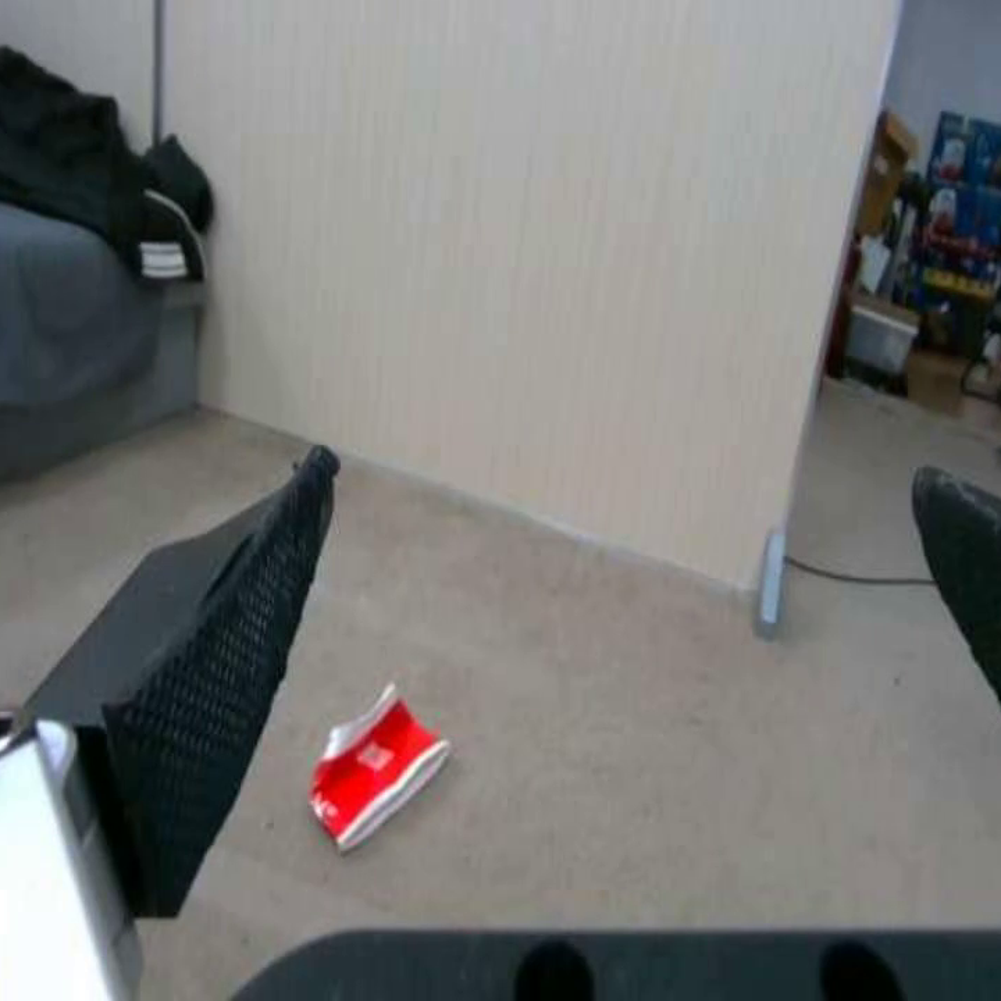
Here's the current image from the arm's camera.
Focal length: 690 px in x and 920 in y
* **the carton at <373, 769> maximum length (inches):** 5.5
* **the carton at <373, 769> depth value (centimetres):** 70.3
